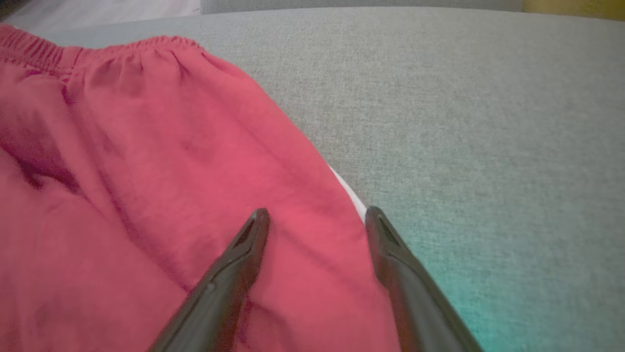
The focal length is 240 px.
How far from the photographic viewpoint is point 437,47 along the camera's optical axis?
0.17m

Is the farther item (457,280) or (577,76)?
(577,76)

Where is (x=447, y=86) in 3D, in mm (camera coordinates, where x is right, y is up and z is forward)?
(83, 67, 148)

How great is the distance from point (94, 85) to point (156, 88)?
3.1 centimetres

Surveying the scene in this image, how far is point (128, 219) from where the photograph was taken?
4.09 inches

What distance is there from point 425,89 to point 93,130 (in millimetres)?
184

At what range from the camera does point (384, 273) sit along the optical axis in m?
0.08

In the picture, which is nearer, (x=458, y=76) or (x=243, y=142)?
(x=243, y=142)

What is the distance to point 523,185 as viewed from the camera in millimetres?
112

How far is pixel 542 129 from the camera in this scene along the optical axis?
12.8 cm

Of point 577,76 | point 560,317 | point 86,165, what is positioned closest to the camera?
point 560,317

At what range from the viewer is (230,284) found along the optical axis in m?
0.07

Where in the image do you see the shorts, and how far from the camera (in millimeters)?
[170, 161], 112 millimeters

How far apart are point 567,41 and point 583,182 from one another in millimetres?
152

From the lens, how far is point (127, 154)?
10.9cm

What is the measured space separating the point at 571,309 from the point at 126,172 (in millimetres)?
195

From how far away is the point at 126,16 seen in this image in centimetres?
109.7

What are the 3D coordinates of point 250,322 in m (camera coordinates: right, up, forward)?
(-0.022, -0.044, 0.084)
